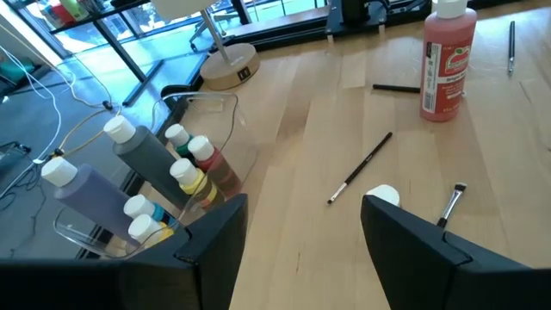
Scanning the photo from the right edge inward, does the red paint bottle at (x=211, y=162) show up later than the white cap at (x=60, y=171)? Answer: no
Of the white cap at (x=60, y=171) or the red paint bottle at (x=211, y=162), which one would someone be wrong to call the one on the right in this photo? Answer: the white cap
